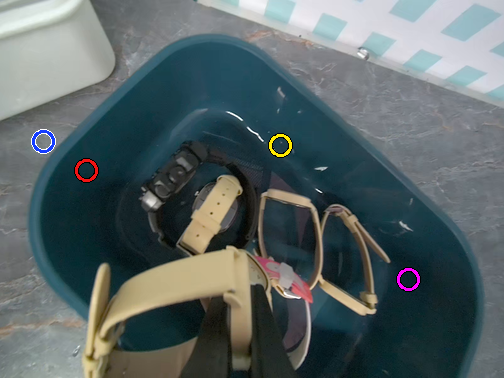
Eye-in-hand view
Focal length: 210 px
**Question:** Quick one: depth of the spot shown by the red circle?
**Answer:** 118 mm.

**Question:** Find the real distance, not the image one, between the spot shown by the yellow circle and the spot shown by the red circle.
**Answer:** 143 mm.

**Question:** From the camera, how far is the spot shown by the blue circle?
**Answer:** 154 mm.

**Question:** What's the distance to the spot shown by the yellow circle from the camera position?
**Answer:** 187 mm.

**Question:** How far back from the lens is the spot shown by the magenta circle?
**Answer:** 176 mm.

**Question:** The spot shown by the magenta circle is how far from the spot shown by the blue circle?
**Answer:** 303 mm.

